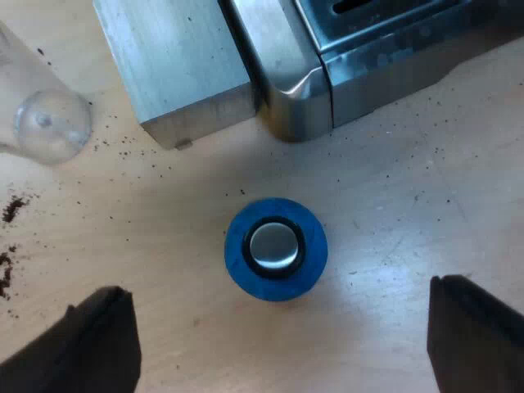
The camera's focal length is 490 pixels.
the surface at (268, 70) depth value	21 cm
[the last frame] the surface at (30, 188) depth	26 cm
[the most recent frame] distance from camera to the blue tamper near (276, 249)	18 cm
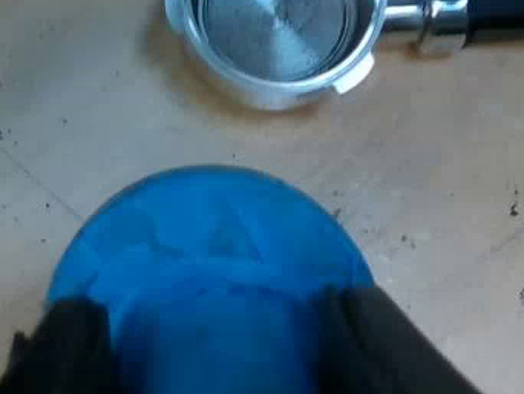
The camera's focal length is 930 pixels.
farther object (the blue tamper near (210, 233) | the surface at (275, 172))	The surface at (275, 172)
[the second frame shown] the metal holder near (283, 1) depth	29 cm
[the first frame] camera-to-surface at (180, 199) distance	26 cm
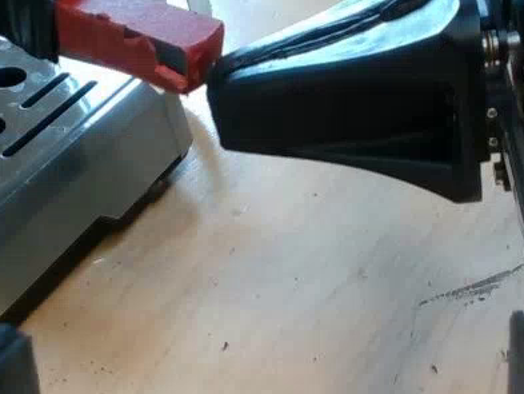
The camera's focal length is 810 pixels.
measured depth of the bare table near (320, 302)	36 cm
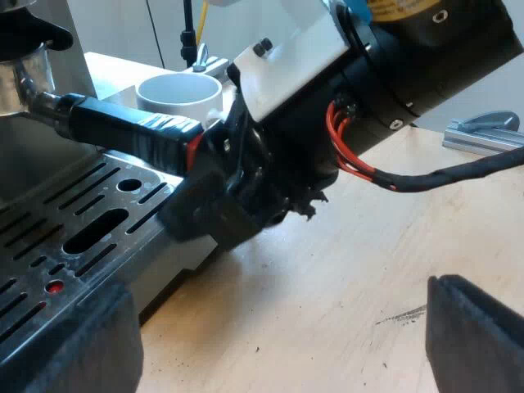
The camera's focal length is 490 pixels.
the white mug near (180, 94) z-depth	51 cm
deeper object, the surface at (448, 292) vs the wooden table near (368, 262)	The wooden table near (368, 262)
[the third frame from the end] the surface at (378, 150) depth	31 cm
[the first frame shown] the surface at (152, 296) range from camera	25 cm
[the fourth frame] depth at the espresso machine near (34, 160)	39 cm
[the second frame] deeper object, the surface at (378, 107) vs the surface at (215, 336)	The surface at (378, 107)
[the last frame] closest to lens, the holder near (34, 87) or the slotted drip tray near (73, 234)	The holder
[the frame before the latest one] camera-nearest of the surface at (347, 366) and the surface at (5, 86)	The surface at (347, 366)
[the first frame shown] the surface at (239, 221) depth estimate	24 cm
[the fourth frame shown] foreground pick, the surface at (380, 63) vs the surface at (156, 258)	The surface at (380, 63)
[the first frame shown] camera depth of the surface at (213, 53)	21 cm
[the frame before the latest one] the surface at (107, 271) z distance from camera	37 cm
